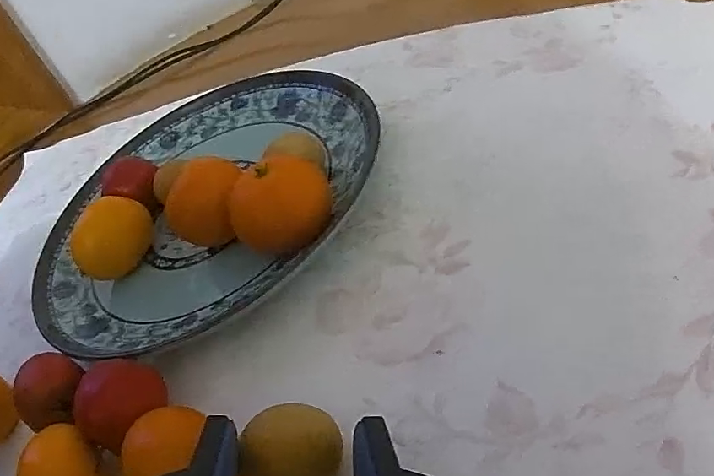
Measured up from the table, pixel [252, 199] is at 3.3 centimetres.
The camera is 12.4 centimetres above the table.
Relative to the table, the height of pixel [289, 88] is 1.6 centimetres.
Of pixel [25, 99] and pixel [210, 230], pixel [210, 230] is lower.
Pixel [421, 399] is 0.0 centimetres above the table.
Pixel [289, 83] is 1.8 centimetres above the table.
